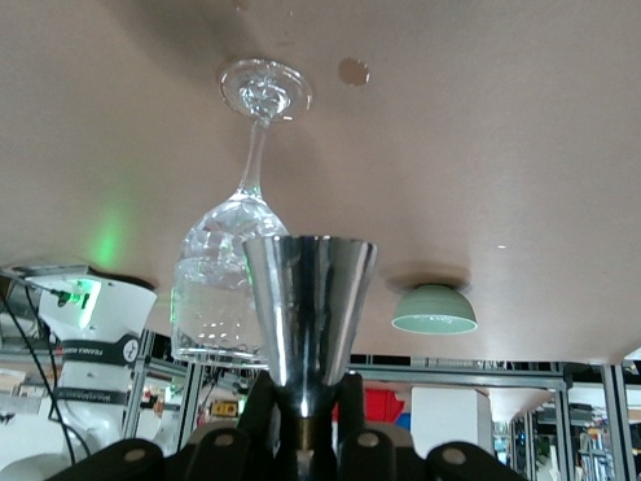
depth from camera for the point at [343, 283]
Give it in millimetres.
134 mm
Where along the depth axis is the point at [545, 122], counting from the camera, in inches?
14.7 in
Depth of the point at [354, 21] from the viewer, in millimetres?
300 mm
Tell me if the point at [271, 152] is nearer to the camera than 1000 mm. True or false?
true
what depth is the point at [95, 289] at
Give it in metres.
0.862 m
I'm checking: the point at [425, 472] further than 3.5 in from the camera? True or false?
true
